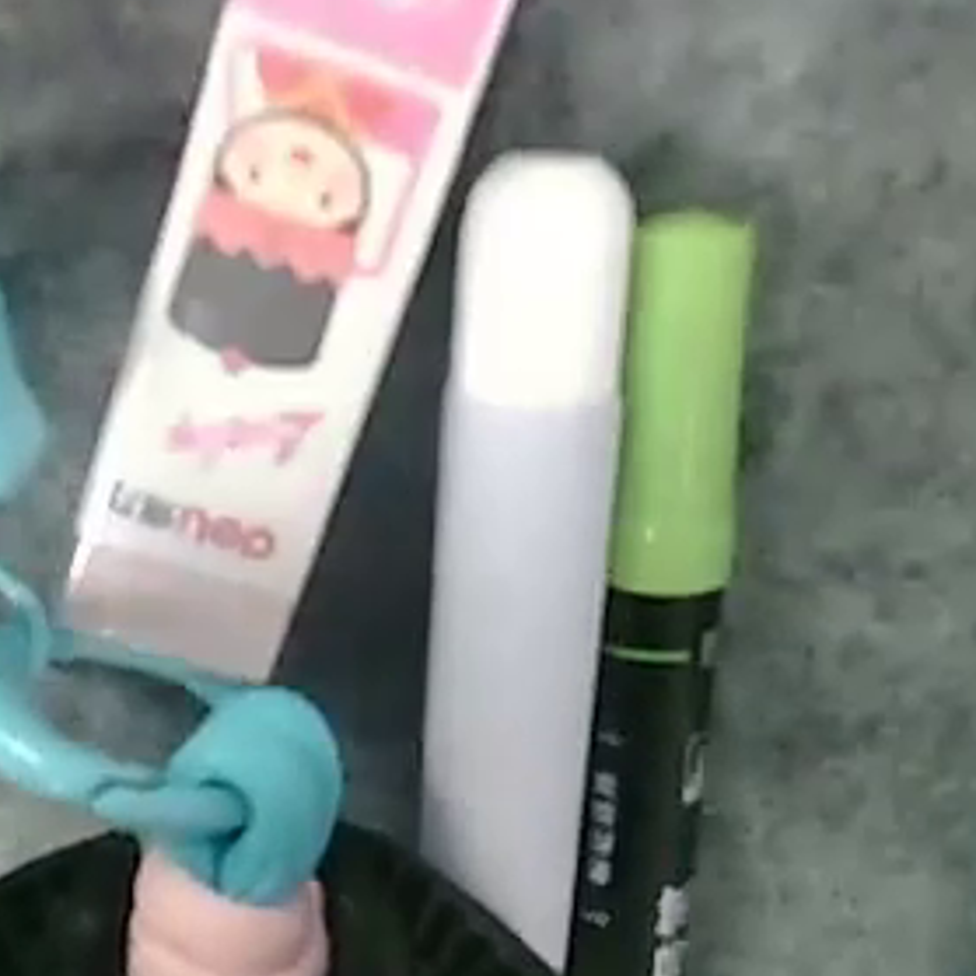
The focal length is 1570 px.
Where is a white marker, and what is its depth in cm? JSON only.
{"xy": [533, 418], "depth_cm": 10.7}
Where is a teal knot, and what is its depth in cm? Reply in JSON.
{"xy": [264, 750], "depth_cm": 11.0}
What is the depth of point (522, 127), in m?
0.112
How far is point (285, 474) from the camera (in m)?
0.107
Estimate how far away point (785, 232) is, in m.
0.114
